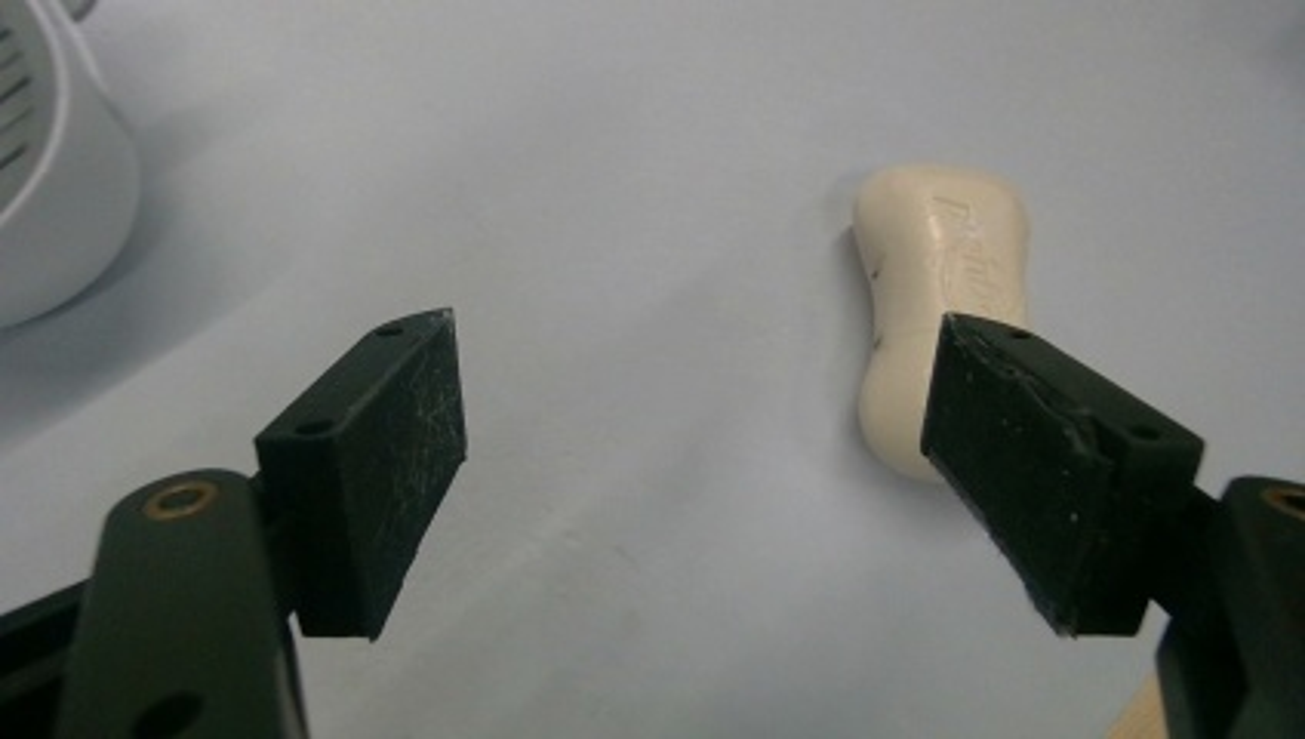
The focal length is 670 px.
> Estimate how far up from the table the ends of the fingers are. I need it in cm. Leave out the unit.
7.9
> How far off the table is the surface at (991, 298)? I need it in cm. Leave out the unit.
3.1
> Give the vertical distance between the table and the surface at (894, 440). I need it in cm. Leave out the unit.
1.8
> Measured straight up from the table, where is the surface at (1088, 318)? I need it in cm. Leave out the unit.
0.0
